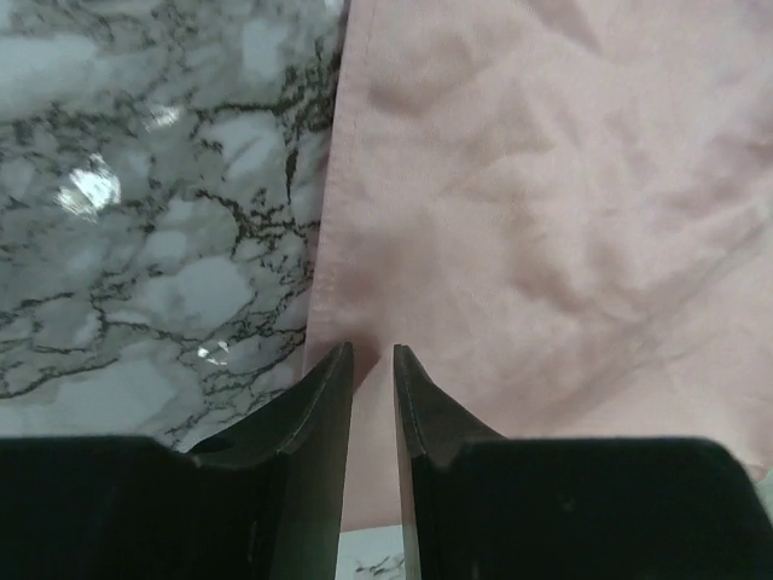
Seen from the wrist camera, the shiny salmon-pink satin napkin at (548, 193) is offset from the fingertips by 6cm right.
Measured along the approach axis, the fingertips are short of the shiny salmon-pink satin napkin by 5cm.
